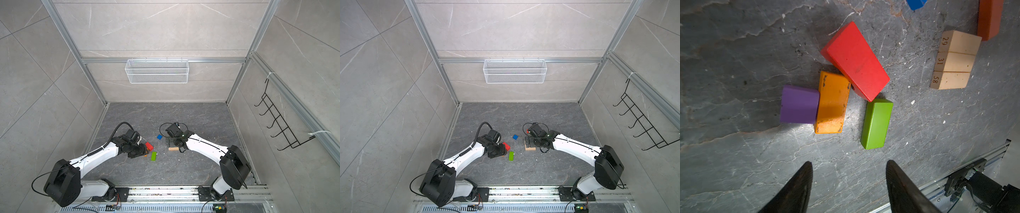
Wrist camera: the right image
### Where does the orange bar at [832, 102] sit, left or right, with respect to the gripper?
left

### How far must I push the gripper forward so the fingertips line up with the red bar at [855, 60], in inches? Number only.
1.6

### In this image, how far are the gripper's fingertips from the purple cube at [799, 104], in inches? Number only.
2.6

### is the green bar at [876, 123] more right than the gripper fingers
yes

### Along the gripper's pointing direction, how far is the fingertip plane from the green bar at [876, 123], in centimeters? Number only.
5.8

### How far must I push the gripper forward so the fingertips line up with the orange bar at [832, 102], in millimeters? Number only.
43

